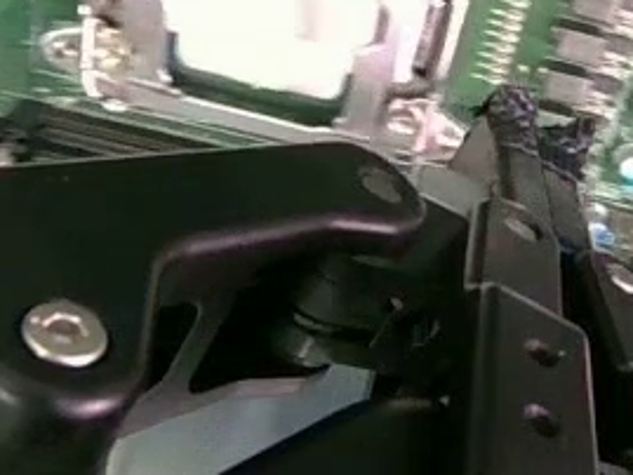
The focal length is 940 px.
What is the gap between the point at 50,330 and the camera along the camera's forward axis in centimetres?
7.4

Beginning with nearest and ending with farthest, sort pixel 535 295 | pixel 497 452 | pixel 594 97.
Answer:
pixel 497 452 < pixel 535 295 < pixel 594 97

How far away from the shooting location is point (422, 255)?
11.4 centimetres

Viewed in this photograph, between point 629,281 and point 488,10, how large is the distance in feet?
0.337

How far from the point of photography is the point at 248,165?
0.105 meters

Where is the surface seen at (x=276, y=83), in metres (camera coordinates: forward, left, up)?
(0.217, 0.009, 0.035)

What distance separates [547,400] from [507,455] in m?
0.011

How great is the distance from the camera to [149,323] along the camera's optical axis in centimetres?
8.0

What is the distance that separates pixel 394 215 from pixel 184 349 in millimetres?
28

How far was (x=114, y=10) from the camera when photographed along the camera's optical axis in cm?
21.6

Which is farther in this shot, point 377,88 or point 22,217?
point 377,88

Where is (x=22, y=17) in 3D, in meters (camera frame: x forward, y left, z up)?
(0.226, 0.067, 0.051)

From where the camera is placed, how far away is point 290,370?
4.32 inches

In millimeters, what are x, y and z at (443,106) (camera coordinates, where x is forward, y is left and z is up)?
(221, -30, 31)

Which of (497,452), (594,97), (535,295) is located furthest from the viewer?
(594,97)

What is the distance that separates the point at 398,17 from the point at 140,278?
0.136m

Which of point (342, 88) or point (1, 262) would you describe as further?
point (342, 88)

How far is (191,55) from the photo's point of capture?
0.216 meters

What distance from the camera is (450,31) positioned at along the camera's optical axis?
0.206 meters

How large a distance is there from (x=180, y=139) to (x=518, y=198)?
0.125m

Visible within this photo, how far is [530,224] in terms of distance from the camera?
121mm

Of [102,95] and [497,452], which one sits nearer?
[497,452]
